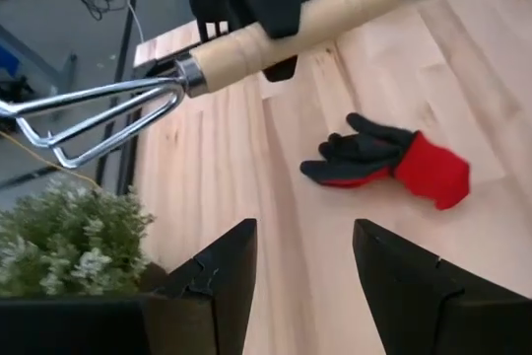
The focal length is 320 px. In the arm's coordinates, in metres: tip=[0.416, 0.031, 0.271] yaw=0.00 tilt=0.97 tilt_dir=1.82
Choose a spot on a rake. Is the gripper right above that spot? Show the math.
Rake: pixel (255, 44)
Spot straight below the gripper: (381, 336)
Offset right in the picture ≈ -0.008 m
Offset up in the picture ≈ 0.068 m
Picture right, in the arm's axes = (cos(yaw), sin(yaw)) = (cos(0.00), sin(0.00)) = (1.000, 0.000)
Picture up, in the arm's axes = (-sin(yaw), cos(yaw)) = (0.000, 1.000)
Move = offset right · picture right + offset up · picture up = -0.008 · (1.000, 0.000) + 0.068 · (0.000, 1.000) = (-0.008, 0.068) m
New position = tip + move = (0.416, 0.031) + (-0.008, 0.068) = (0.408, 0.099) m
Length of the move = √((-0.008)² + 0.068²) = 0.068 m
Lined up (within 0.02 m)? 0.068 ≥ 0.02, so no
